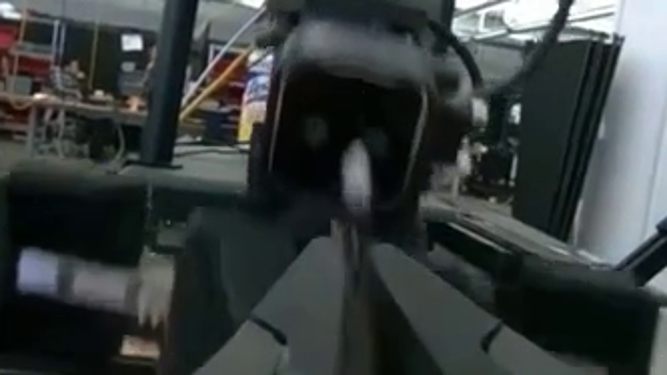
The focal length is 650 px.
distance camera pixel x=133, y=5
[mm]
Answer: approximately 4730mm
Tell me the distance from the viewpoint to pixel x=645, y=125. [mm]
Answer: approximately 3756mm
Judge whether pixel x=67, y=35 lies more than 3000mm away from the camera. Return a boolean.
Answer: true
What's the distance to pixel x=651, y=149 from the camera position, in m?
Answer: approximately 3.723m
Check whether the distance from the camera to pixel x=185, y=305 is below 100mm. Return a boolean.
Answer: false
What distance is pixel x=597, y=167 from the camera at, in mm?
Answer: approximately 3963mm
